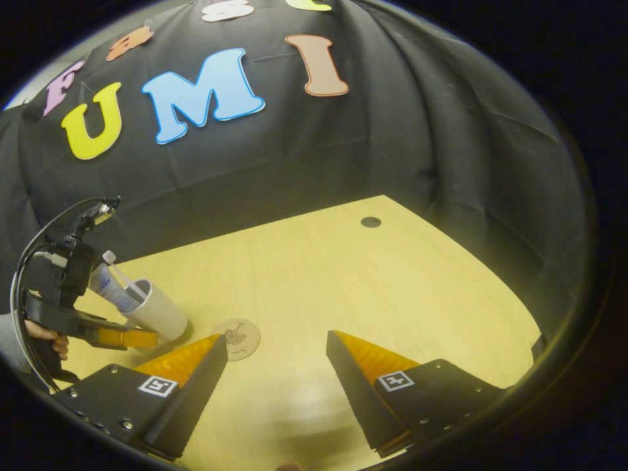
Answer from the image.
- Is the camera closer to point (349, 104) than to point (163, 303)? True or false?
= false
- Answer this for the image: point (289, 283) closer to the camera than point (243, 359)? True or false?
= false
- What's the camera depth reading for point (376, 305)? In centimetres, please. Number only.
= 31.7
